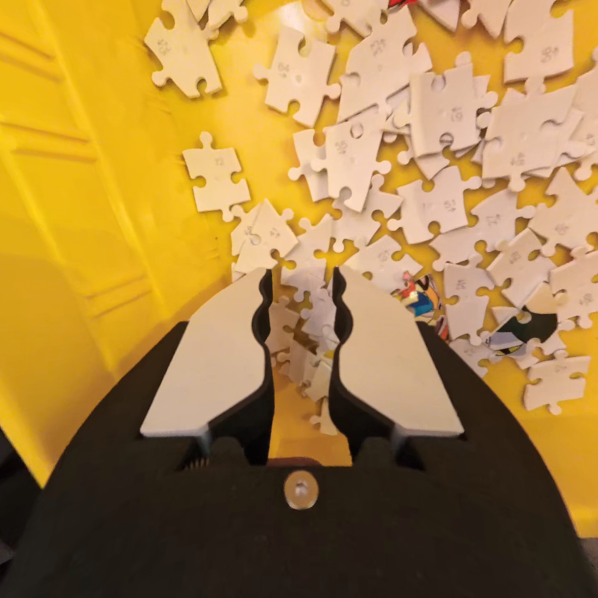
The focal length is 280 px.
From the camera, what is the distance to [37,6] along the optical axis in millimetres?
83

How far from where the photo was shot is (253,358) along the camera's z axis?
3.14 inches

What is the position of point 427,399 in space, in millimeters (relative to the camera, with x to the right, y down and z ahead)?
(31, 24, 68)

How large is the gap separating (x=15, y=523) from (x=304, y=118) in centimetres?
35.4

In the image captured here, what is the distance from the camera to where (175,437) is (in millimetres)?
62

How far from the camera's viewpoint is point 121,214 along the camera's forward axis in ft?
0.33

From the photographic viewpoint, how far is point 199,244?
142mm

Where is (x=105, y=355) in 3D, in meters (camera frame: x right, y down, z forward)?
(-0.060, 0.017, 0.089)

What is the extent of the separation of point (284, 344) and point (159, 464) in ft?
0.35

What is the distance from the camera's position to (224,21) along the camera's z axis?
4.44 inches

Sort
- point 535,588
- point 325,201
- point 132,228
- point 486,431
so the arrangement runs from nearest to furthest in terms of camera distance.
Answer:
point 535,588, point 486,431, point 132,228, point 325,201

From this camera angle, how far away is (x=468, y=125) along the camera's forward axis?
11.1 cm

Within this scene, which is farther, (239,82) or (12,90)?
(239,82)

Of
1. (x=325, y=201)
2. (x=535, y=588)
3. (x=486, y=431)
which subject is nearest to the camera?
(x=535, y=588)

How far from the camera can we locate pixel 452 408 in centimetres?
6.6

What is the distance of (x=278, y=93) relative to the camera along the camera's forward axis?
0.394 ft

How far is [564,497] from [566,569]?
11.9cm

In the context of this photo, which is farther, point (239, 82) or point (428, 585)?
point (239, 82)

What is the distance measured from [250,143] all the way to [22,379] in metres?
0.12

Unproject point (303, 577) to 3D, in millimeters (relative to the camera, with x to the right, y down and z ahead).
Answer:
(1, 39, 41)

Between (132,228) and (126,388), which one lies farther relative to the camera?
(132,228)

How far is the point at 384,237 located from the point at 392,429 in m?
0.09

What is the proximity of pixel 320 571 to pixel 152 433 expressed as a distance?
0.138ft
